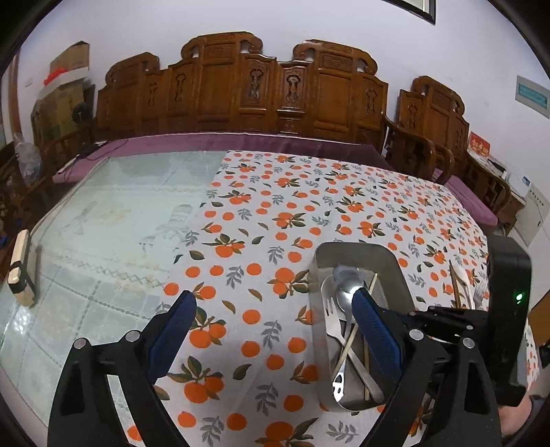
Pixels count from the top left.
<question>Quick one: depth of the orange-print desk located at (275, 213)?</question>
<answer>Around 0.398 m</answer>
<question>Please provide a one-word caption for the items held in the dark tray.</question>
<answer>Utensils</answer>
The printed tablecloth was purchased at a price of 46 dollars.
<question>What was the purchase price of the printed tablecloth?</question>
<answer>The printed tablecloth was purchased for 46 dollars.</answer>
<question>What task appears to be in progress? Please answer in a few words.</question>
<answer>Sorting utensils into a tray</answer>
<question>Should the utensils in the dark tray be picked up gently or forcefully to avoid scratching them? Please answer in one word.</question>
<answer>Gently</answer>
